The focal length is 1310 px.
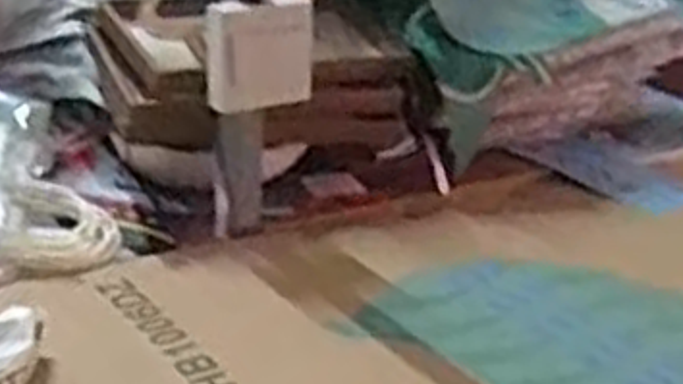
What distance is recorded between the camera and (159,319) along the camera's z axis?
104.4cm

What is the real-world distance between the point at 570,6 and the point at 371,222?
0.444 m

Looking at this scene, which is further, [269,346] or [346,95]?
[346,95]

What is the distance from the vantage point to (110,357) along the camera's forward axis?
969 millimetres

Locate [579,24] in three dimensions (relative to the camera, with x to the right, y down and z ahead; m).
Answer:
(0.287, -0.202, 1.575)

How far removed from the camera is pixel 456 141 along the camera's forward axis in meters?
1.400

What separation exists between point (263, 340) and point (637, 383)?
290 mm

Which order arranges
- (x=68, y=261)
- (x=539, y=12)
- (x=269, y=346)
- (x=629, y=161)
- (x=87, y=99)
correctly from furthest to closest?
(x=539, y=12)
(x=629, y=161)
(x=87, y=99)
(x=68, y=261)
(x=269, y=346)

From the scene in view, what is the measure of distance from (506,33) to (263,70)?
1.693 feet

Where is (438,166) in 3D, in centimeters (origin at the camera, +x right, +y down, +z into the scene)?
(10.2, -2.6, 137.0)

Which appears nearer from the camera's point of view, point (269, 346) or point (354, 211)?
point (269, 346)

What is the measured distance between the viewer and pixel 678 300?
1114mm

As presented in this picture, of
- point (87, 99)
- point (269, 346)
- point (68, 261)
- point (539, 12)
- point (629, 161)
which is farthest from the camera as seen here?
point (539, 12)

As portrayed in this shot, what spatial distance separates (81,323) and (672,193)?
66.1 centimetres

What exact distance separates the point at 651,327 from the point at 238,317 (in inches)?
13.30

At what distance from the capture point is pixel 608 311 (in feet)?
3.588

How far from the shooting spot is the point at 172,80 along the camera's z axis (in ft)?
4.040

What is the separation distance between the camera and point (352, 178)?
1352 mm

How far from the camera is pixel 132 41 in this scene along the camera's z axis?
1259 mm

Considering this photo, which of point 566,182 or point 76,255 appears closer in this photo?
point 76,255

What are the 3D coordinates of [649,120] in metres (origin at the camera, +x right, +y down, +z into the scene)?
(0.380, -0.088, 1.612)

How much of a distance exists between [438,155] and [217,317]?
0.386 m

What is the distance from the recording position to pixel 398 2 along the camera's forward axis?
1.359 metres
